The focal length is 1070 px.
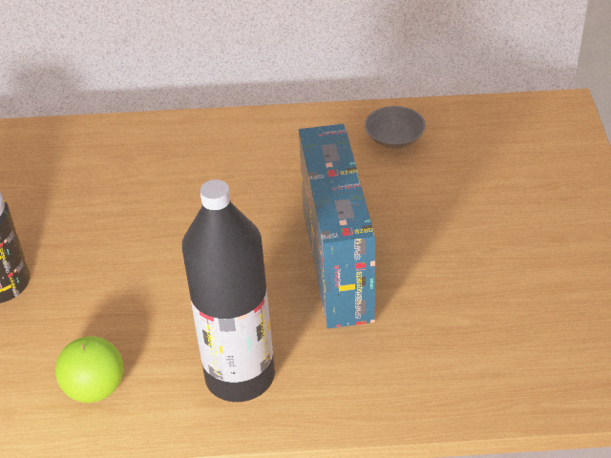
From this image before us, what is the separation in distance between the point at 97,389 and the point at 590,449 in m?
1.206

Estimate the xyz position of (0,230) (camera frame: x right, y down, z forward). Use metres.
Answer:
(-0.386, 0.002, 1.364)

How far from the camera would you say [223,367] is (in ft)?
4.138

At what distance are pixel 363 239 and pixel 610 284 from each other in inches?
14.64

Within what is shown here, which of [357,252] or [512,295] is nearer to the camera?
[357,252]

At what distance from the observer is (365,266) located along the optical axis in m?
1.312

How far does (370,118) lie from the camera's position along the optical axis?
1656 millimetres

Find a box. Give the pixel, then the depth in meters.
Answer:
[338, 226], 1.294 meters

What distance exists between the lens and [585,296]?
4.608 ft

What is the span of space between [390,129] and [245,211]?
0.281 meters

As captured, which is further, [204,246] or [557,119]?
[557,119]

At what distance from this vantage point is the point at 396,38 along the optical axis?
1.785m

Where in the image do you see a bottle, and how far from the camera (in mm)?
[229, 297], 1174 mm

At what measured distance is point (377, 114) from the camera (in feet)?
5.462

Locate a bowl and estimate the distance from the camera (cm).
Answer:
[394,126], 167.1 cm

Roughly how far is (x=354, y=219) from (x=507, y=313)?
0.254 m

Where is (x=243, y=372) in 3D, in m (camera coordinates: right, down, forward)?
(-0.073, 0.171, 1.268)

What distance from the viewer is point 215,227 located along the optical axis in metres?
1.131

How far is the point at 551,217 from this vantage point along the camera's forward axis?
151.5 centimetres
